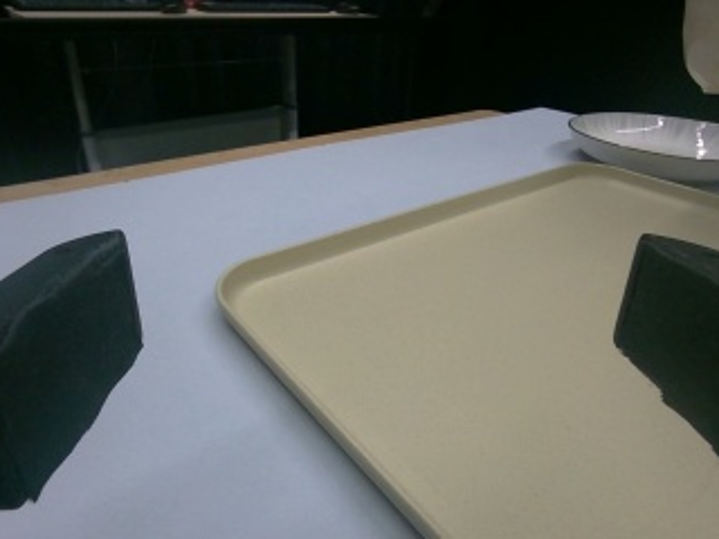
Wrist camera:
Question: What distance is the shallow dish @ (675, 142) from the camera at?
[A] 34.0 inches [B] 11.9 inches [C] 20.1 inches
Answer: [C]

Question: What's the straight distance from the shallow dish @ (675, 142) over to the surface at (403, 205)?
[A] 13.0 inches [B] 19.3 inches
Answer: [A]

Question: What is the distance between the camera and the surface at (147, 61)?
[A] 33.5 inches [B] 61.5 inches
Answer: [B]

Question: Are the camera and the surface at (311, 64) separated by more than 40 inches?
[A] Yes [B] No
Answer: [A]

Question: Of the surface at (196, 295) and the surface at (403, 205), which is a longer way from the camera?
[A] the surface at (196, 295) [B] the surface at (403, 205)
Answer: [B]

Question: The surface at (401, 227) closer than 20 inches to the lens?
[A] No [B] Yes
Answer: [B]

